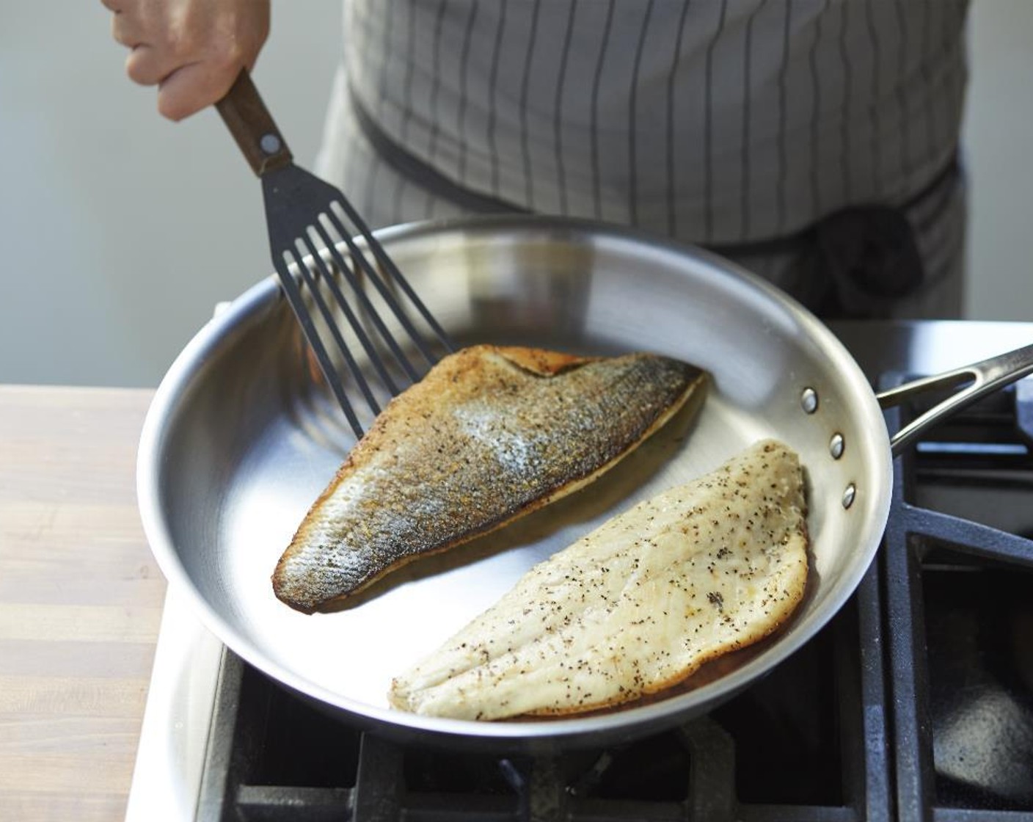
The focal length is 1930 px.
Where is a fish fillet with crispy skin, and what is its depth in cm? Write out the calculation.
Pixel: (474, 457)
Opposite edges: (273, 575), (679, 361)
Size in the image = √((679 - 273)² + (575 - 361)²) = 459 px
Actual size ≈ 18.7 cm
Depth = focal length × actual size / size in the image = 1930 × 18.7 / 459 = 78.6 cm
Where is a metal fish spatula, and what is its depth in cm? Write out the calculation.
Pixel: (331, 273)
Opposite edges: (235, 84), (399, 391)
Size in the image = √((399 - 235)² + (391 - 84)²) = 348 px
Actual size ≈ 14.8 cm
Depth = focal length × actual size / size in the image = 1930 × 14.8 / 348 = 82.1 cm
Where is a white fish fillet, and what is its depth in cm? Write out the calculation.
Pixel: (631, 602)
Opposite edges: (408, 710), (805, 508)
Size in the image = √((805 - 408)² + (710 - 508)²) = 445 px
Actual size ≈ 16.5 cm
Depth = focal length × actual size / size in the image = 1930 × 16.5 / 445 = 71.6 cm
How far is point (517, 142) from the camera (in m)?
0.908
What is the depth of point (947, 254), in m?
0.988
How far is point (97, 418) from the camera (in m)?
0.832
